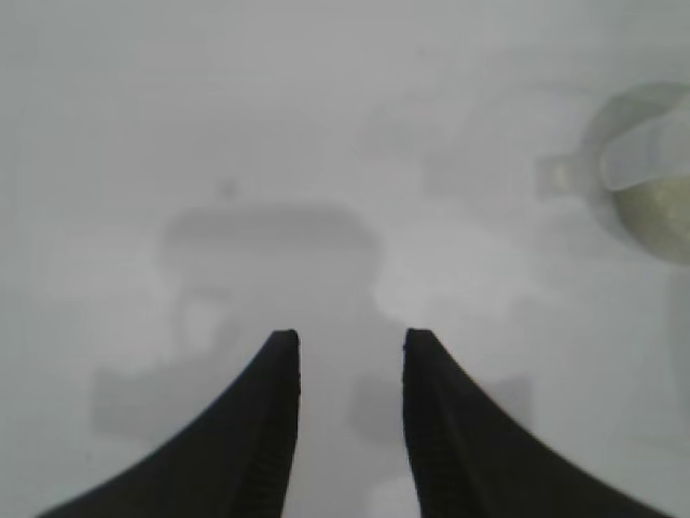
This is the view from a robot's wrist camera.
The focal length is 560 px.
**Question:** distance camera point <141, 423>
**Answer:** I'd say 223 millimetres.

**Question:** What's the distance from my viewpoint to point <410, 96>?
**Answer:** Estimated at 237 millimetres.

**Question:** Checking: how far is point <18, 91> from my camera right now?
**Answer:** Point <18, 91> sits about 245 millimetres away.

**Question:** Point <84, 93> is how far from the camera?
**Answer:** Maybe 244 millimetres.

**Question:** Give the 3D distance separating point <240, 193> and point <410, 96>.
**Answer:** 83 millimetres

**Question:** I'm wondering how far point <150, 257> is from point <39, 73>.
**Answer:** About 97 millimetres.

